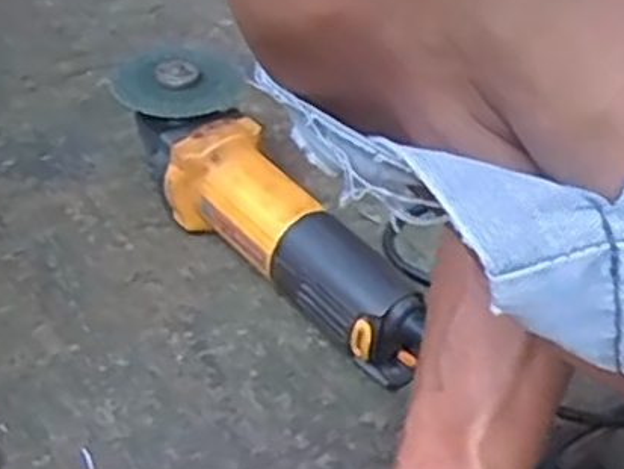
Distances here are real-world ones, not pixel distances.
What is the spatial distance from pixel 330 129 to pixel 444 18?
0.175ft

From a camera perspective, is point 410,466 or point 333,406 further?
point 333,406

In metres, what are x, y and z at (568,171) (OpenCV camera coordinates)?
(0.050, -0.012, 0.190)

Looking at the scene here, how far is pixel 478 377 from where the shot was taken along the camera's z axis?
14.08 inches

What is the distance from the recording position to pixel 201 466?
50.7cm

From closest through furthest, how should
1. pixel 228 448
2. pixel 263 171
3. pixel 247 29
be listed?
pixel 247 29
pixel 228 448
pixel 263 171

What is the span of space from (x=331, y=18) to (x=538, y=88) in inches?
1.75

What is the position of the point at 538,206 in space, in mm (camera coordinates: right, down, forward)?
(45, -6, 192)

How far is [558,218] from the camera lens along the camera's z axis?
191 millimetres

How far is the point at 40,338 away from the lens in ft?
1.89

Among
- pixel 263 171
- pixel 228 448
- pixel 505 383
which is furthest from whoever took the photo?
pixel 263 171

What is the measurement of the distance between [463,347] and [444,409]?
0.02 metres

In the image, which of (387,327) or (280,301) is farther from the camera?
(280,301)

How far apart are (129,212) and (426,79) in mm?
504

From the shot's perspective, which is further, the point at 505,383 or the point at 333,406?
the point at 333,406

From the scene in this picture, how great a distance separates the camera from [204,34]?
908 mm

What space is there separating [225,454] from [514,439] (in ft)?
0.67

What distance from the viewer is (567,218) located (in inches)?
7.50

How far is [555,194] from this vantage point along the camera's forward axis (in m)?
0.19

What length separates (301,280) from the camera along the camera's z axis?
0.56 metres

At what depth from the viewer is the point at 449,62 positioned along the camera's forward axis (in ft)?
0.62

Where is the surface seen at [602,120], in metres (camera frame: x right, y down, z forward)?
(0.053, -0.021, 0.176)

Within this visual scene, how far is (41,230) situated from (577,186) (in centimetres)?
52.6
